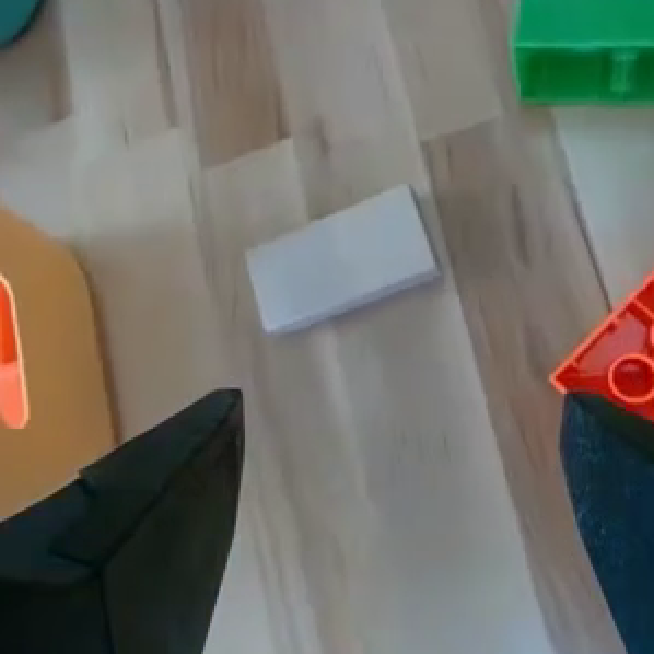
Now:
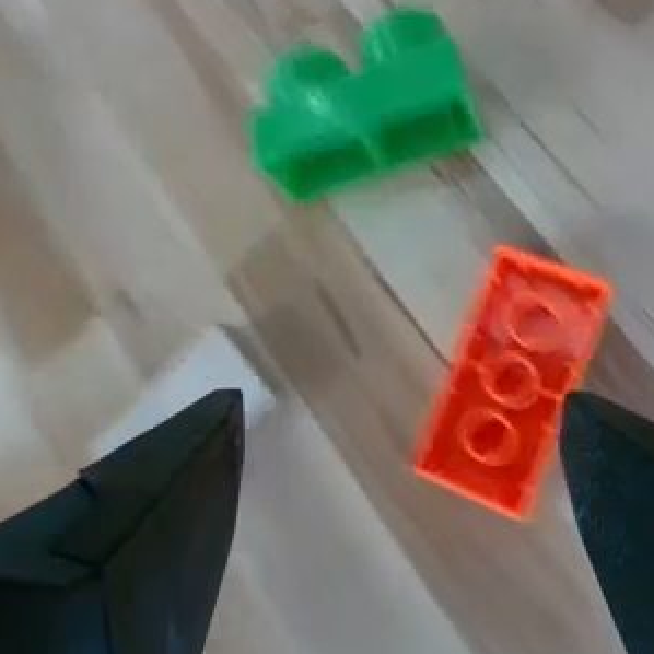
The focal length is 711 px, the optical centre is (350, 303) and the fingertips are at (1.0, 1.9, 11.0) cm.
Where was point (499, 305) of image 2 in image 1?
out of view
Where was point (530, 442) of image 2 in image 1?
out of view
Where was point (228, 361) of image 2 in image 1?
[406, 222]
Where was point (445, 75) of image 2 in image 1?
out of view
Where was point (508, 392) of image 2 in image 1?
out of view
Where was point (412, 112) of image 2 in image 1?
out of view
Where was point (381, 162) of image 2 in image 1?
[620, 91]
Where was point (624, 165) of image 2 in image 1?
out of view
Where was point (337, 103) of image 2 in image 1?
[607, 14]
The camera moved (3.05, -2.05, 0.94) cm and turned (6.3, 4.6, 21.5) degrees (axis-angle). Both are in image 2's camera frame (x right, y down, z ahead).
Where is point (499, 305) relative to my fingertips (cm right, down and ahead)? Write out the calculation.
Match in image 1: out of view, so can't triangulate
Depth ≈ 18.8 cm
Right of the camera = (x - centre x) × depth / focal length = (499 - 350) × 18.8 / 711 = 3.9 cm
Down from the camera = (y - centre y) × depth / focal length = (305 - 303) × 18.8 / 711 = 0.1 cm
From the fingertips = (right, down, depth) - fingertips = (3.9, 0.1, 18.8) - (1.0, 1.9, 11.0) = (2.9, -1.8, 7.8) cm
Is that point where the fingertips would close? no
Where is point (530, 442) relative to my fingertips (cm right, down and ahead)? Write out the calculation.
Match in image 1: out of view, so can't triangulate
Depth ≈ 18.1 cm
Right of the camera = (x - centre x) × depth / focal length = (530 - 350) × 18.1 / 711 = 4.6 cm
Down from the camera = (y - centre y) × depth / focal length = (442 - 303) × 18.1 / 711 = 3.5 cm
From the fingertips = (right, down, depth) - fingertips = (4.6, 3.5, 18.1) - (1.0, 1.9, 11.0) = (3.6, 1.6, 7.1) cm
Is that point where the fingertips would close? no
